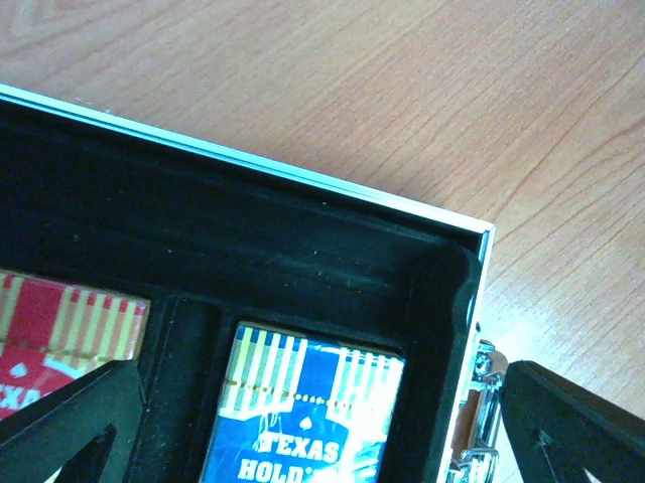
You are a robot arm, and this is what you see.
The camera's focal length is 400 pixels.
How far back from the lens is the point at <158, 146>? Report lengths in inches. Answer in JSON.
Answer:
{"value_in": 5.1}
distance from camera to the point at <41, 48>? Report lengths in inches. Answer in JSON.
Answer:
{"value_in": 5.9}
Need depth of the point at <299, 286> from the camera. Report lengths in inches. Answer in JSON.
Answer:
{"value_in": 6.3}
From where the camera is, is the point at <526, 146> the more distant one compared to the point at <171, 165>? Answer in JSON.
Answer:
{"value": true}
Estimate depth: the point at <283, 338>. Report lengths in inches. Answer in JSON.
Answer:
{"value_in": 5.6}
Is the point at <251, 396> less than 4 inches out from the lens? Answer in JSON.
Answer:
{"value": false}
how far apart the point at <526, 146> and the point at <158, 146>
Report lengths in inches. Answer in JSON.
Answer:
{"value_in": 6.5}
